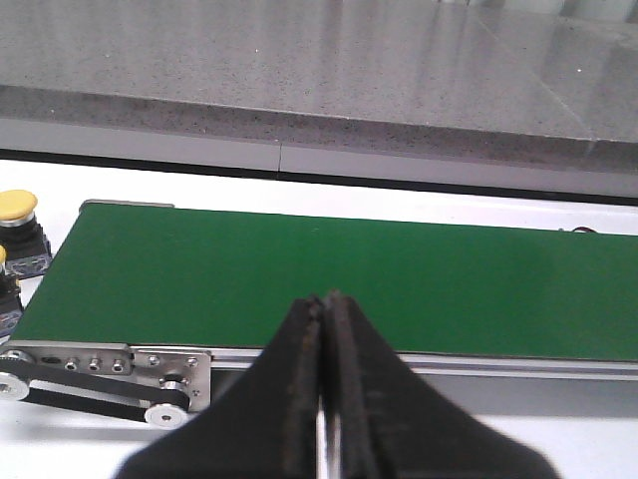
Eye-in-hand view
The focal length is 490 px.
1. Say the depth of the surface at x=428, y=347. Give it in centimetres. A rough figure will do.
34 centimetres.
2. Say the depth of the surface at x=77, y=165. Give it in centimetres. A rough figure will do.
59 centimetres.
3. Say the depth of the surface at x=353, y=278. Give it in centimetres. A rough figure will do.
39 centimetres.
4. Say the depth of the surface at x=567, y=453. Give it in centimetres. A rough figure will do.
37 centimetres.
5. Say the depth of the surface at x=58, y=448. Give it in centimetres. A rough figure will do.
33 centimetres.
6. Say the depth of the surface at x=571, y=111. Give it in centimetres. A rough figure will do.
65 centimetres.
